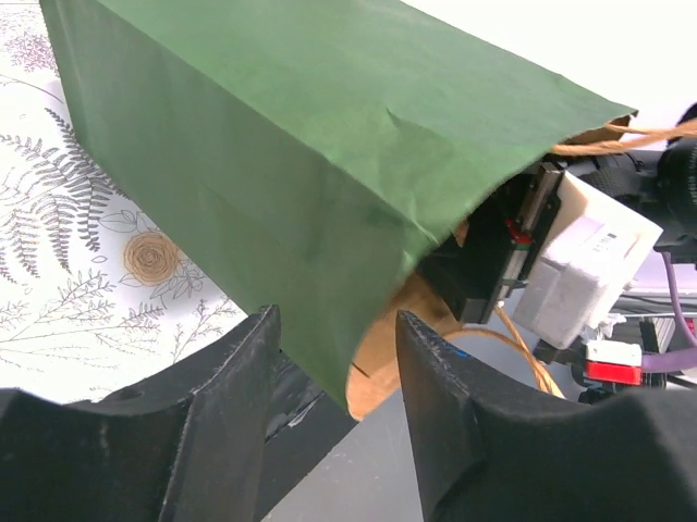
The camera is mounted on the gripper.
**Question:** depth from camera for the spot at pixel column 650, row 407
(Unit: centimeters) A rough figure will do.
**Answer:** 3 centimeters

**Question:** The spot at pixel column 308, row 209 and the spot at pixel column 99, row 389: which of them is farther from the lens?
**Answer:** the spot at pixel column 99, row 389

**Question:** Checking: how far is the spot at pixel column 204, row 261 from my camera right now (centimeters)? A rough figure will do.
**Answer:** 21 centimeters

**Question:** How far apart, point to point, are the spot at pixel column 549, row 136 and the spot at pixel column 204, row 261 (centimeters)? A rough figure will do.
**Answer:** 16 centimeters

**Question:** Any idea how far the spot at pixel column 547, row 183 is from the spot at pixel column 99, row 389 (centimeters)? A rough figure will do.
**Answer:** 31 centimeters

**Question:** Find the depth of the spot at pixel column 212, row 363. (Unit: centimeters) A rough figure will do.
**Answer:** 9 centimeters

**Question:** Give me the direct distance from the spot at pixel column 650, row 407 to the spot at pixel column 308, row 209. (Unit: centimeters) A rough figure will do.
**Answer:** 12 centimeters

